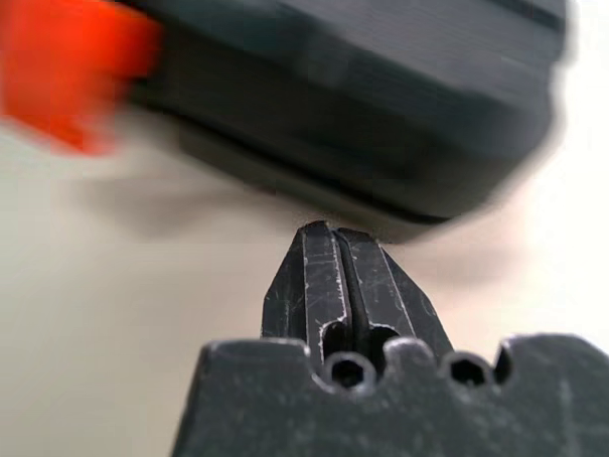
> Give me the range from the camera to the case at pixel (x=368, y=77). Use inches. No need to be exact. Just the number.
3
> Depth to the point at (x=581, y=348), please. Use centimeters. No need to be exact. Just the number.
5
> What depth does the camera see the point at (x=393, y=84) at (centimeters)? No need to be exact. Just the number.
8
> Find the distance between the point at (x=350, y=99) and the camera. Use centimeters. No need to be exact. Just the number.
8
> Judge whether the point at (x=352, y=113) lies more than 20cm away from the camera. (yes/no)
No
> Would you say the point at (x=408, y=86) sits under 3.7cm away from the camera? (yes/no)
No
